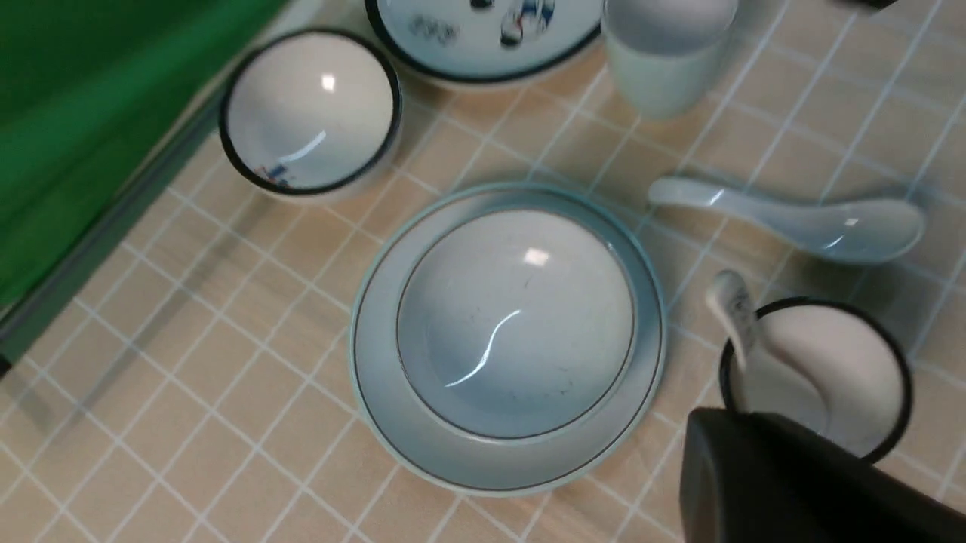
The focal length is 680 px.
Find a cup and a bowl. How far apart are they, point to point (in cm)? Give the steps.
Cup: at (666, 35), depth ≈ 41.7 cm
Bowl: at (310, 119), depth ≈ 45.4 cm
Difference in the image plane ≈ 23.0 cm
Depth difference = 45.4 − 41.7 = 3.7 cm
Straight-line distance = √(difference in the image plane² + depth difference²) = √(23.0² + 3.7²) = 23.3 cm
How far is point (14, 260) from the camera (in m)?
0.459
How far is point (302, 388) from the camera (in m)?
0.416
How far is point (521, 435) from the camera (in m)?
0.336
